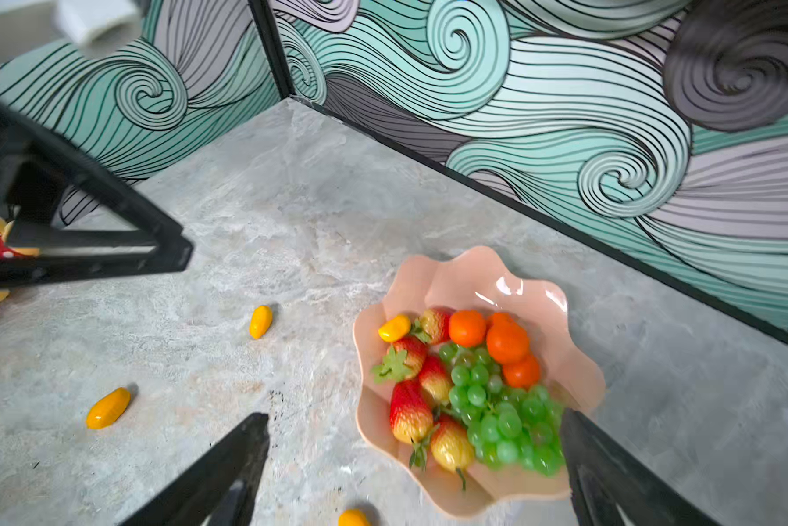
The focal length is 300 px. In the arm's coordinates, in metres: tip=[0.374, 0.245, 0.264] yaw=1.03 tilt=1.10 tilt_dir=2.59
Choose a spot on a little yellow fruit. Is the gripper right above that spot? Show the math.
Little yellow fruit: pixel (262, 317)
Where the gripper would land: (402, 476)
Error right in the picture ≈ -0.182 m
Error up in the picture ≈ 0.153 m
Picture right, in the arm's axes = (cos(yaw), sin(yaw)) = (cos(1.03), sin(1.03)) = (0.515, 0.857)
Picture up, in the arm's axes = (-sin(yaw), cos(yaw)) = (-0.857, 0.515)
Move = error right × picture right + error up × picture up = -0.182 × (0.515, 0.857) + 0.153 × (-0.857, 0.515) = (-0.225, -0.077) m
Goal = tip + move = (0.374, 0.245) + (-0.225, -0.077) = (0.149, 0.168) m
Length of the move = √((-0.225)² + (-0.077)²) = 0.238 m
Lined up (within 0.02 m)? 0.238 ≥ 0.02, so no
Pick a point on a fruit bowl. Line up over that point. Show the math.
Fruit bowl: pixel (469, 282)
Where the gripper would land: (402, 476)
Error right in the picture ≈ 0.084 m
Error up in the picture ≈ 0.196 m
Picture right, in the arm's axes = (cos(yaw), sin(yaw)) = (cos(1.03), sin(1.03)) = (0.515, 0.857)
Picture up, in the arm's axes = (-sin(yaw), cos(yaw)) = (-0.857, 0.515)
Move = error right × picture right + error up × picture up = 0.084 × (0.515, 0.857) + 0.196 × (-0.857, 0.515) = (-0.125, 0.173) m
Goal = tip + move = (0.374, 0.245) + (-0.125, 0.173) = (0.249, 0.418) m
Length of the move = √((-0.125)² + 0.173²) = 0.213 m
Lined up before moving (within 0.02 m)? 0.213 ≥ 0.02, so no
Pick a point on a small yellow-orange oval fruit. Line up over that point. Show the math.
Small yellow-orange oval fruit: pixel (109, 407)
Where the gripper would land: (402, 476)
Error right in the picture ≈ -0.320 m
Error up in the picture ≈ 0.054 m
Picture right, in the arm's axes = (cos(yaw), sin(yaw)) = (cos(1.03), sin(1.03)) = (0.515, 0.857)
Picture up, in the arm's axes = (-sin(yaw), cos(yaw)) = (-0.857, 0.515)
Move = error right × picture right + error up × picture up = -0.320 × (0.515, 0.857) + 0.054 × (-0.857, 0.515) = (-0.211, -0.246) m
Goal = tip + move = (0.374, 0.245) + (-0.211, -0.246) = (0.163, -0.001) m
Length of the move = √((-0.211)² + (-0.246)²) = 0.324 m
Lined up before moving (within 0.02 m)? 0.324 ≥ 0.02, so no
